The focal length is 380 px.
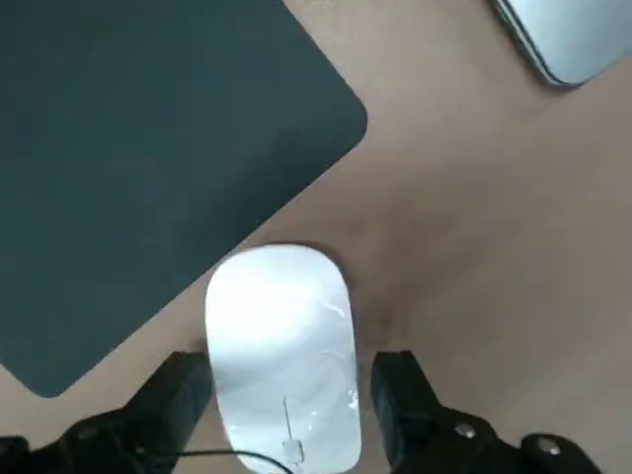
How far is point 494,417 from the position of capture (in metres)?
0.17

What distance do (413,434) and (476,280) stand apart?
76 millimetres

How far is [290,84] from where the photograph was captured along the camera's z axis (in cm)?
14.1

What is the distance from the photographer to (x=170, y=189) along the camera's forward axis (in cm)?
15.5

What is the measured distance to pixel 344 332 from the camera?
0.15 meters

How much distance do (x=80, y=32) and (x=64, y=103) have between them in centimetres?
2.7

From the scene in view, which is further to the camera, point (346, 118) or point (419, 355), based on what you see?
point (419, 355)

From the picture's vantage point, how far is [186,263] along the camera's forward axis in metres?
0.16

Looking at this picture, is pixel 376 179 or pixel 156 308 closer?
pixel 376 179

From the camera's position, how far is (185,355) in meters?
0.14

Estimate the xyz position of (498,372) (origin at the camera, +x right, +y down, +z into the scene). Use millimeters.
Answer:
(77, 57, 164)

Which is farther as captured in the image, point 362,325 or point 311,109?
point 362,325

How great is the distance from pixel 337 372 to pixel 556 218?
10.4cm

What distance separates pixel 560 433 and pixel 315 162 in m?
0.16

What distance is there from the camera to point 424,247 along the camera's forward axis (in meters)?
0.15

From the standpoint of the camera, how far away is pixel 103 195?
0.519 ft

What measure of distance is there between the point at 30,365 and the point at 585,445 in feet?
0.86

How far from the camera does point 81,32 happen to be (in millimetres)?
142

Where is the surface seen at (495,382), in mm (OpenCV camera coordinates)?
(77, 62, 165)

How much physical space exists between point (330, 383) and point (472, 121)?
11.4 centimetres

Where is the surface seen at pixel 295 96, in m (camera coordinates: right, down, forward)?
(-0.009, -0.054, 0.142)
